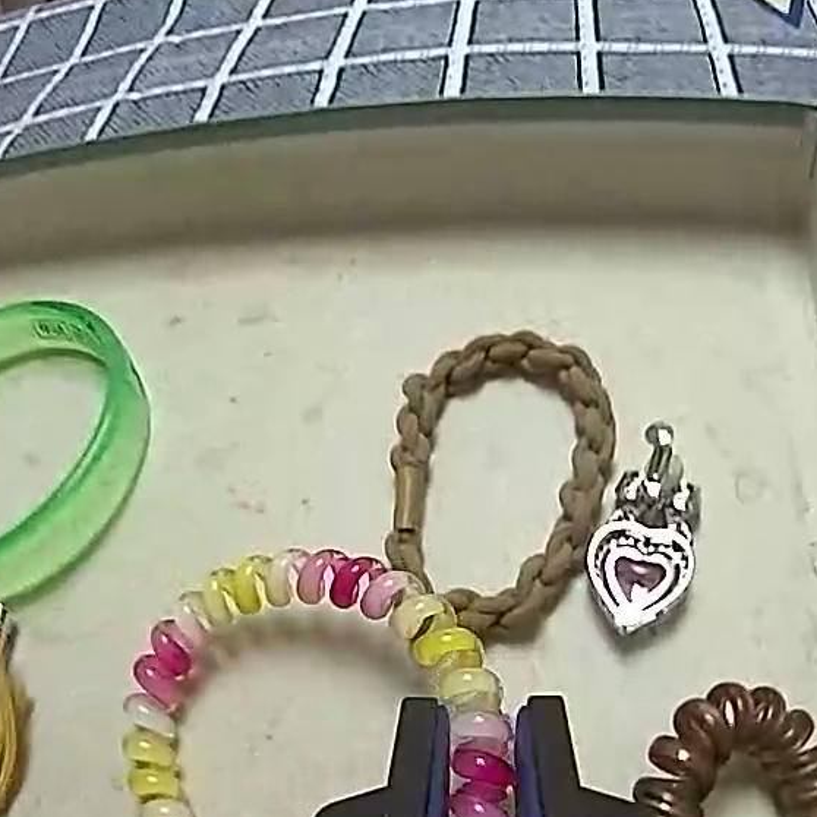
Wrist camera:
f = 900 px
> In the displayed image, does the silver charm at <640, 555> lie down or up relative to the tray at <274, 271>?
down
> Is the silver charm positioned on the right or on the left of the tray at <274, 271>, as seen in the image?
right
